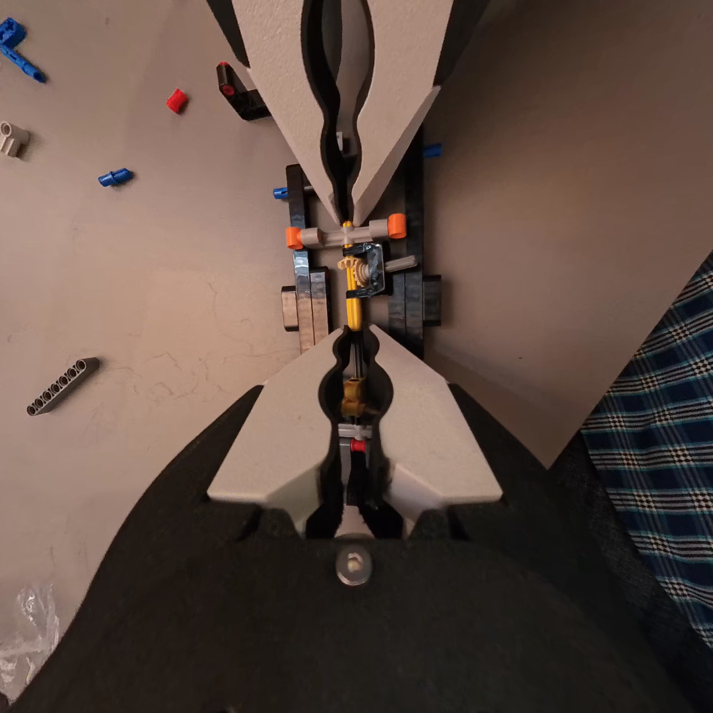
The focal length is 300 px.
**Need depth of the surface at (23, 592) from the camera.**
21.4 cm

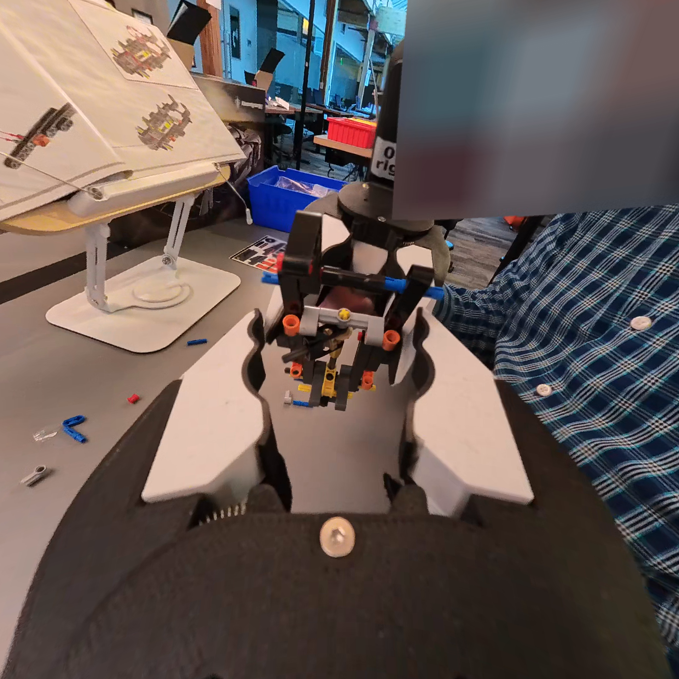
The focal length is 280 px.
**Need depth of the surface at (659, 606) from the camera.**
16.5 cm

